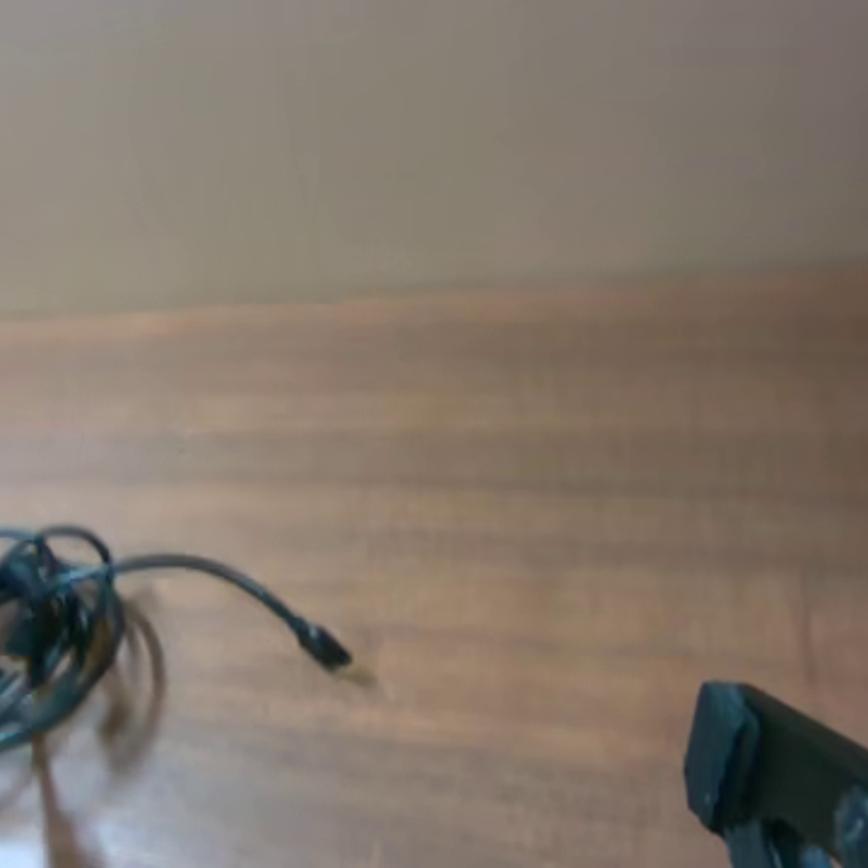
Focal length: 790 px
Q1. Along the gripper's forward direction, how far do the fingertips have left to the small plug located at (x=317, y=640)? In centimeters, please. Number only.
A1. 19.7

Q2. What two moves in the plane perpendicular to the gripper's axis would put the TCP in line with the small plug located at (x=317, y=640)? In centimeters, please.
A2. left 0.8; down 14.9

